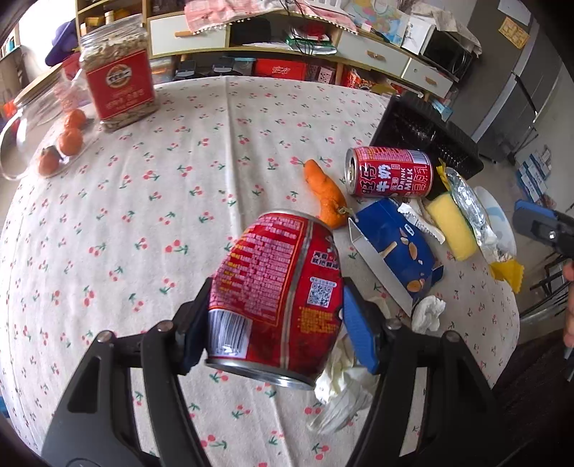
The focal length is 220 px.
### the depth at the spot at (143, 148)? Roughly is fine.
21 centimetres

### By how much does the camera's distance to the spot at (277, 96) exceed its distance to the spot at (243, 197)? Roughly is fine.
11 centimetres

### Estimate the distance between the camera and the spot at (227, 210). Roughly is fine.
18 centimetres

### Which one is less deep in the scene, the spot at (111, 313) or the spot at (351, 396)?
The spot at (351, 396)

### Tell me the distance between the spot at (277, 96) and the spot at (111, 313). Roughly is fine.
35 centimetres

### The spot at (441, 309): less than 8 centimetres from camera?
Nope

